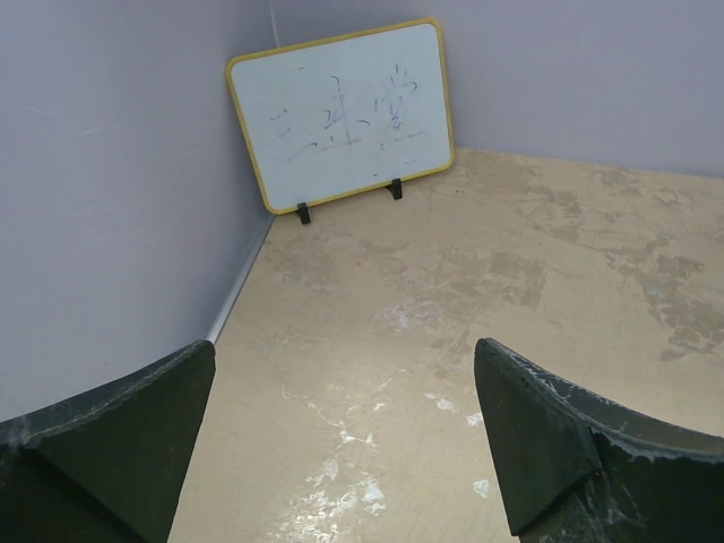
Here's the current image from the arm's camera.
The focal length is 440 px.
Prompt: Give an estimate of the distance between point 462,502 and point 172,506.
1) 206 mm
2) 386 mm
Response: 2) 386 mm

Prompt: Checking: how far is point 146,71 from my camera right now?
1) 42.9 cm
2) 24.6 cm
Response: 1) 42.9 cm

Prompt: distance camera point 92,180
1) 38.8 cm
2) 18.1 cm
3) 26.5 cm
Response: 1) 38.8 cm

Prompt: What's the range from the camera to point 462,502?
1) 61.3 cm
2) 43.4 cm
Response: 2) 43.4 cm

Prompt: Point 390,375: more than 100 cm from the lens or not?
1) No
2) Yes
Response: 1) No

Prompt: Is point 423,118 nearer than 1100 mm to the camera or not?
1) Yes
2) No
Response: 1) Yes

